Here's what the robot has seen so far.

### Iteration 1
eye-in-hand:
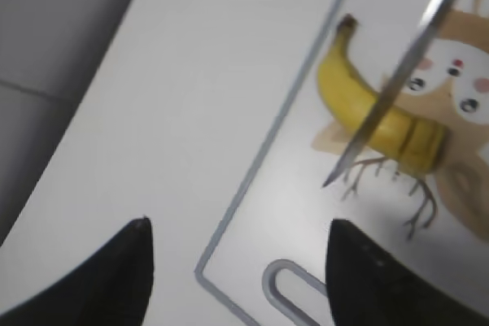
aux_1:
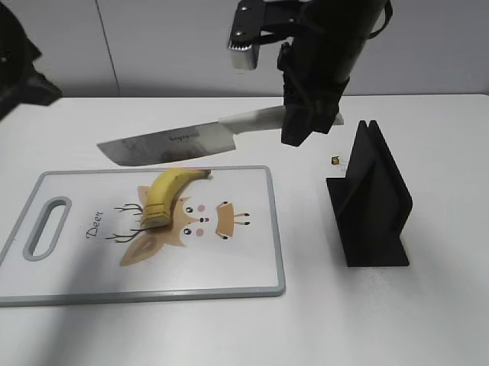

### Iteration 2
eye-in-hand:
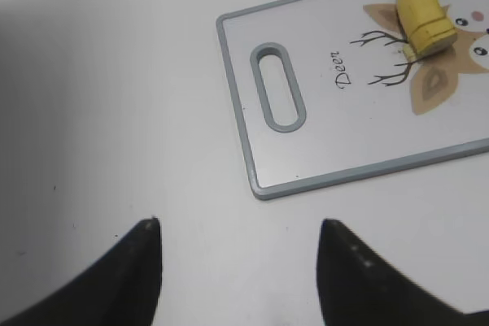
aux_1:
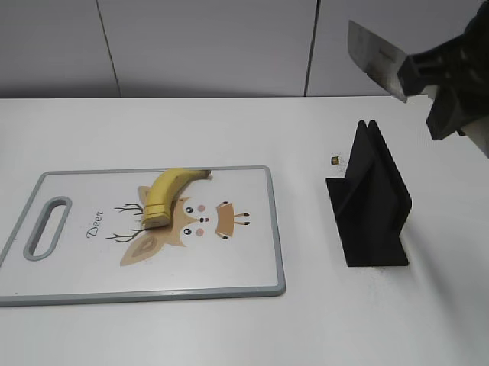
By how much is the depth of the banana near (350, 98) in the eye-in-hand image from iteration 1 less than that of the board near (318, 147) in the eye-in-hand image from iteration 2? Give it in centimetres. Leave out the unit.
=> 6.7
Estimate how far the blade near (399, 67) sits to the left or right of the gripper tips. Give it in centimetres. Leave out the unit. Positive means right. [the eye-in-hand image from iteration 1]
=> +12.6
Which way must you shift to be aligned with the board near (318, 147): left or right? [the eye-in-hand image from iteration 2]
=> right
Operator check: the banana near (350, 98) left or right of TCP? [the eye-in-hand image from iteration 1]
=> right
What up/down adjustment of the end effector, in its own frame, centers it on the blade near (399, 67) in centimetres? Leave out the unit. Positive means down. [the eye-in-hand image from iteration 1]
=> -1.9
